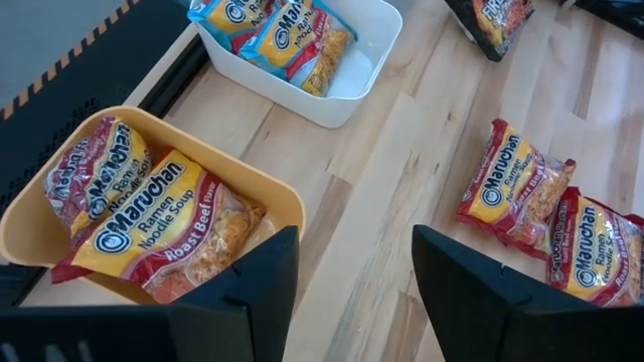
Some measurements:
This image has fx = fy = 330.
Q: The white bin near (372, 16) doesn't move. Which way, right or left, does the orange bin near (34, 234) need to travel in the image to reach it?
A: Right.
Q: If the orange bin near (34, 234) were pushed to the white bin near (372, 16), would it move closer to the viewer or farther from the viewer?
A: Farther.
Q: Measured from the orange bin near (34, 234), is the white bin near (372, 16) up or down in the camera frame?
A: Up.
